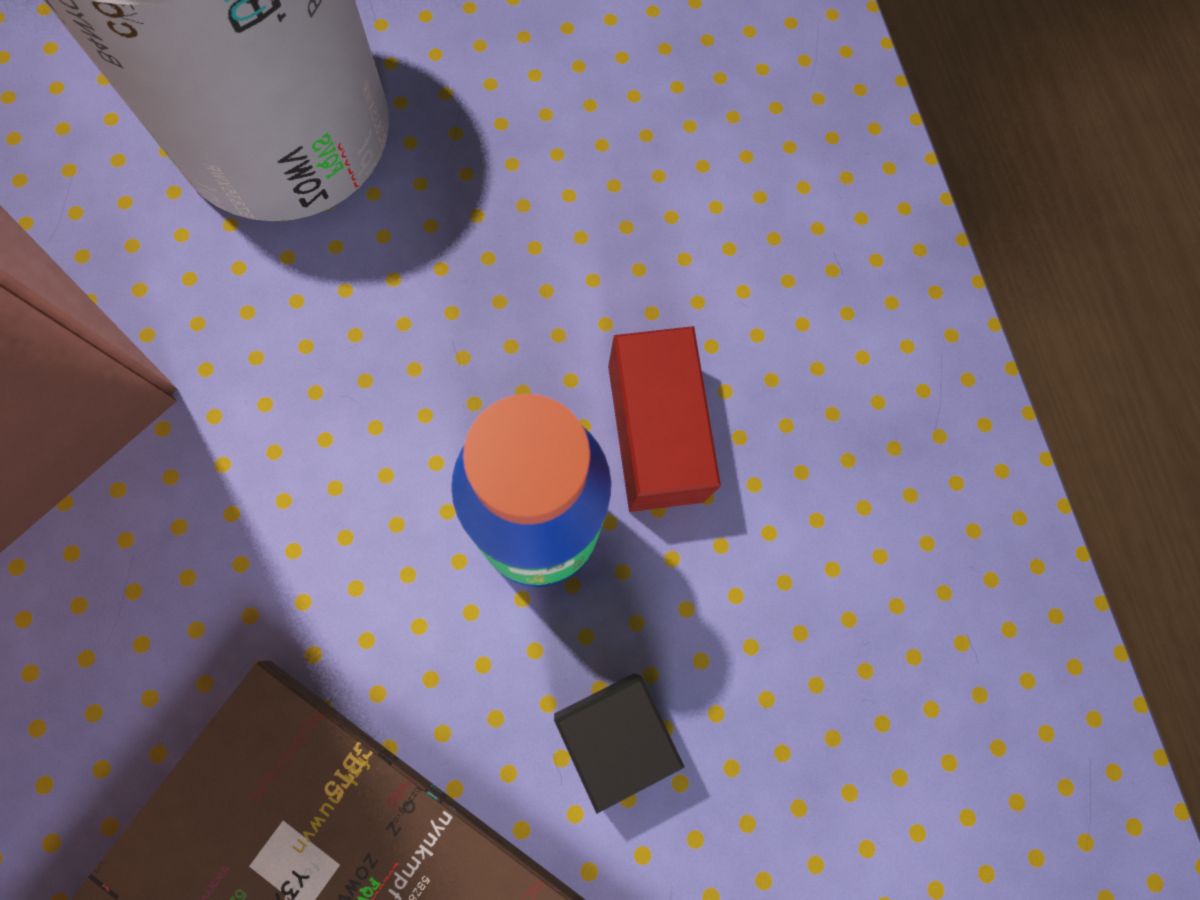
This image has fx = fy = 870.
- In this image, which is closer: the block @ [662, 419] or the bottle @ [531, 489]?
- The bottle is nearer.
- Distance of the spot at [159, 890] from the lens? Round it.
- I'd estimate 11 inches.
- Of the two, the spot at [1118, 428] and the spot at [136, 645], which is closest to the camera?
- The spot at [136, 645] is nearer the lens.
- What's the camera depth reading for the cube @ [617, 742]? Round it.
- Maybe 11 inches.
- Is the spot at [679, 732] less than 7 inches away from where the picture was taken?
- No.
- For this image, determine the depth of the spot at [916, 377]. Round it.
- Depth: 14 inches.
